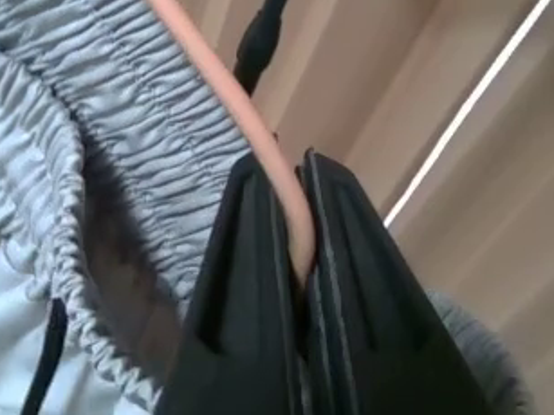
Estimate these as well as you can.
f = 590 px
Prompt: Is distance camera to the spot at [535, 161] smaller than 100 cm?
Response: Yes.

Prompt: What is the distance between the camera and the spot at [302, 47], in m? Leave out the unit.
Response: 0.702

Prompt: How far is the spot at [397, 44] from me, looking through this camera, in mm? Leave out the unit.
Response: 622

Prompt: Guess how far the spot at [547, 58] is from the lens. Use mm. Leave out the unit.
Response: 552

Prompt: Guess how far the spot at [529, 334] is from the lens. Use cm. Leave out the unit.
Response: 70.9

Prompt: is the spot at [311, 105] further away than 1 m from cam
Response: No.

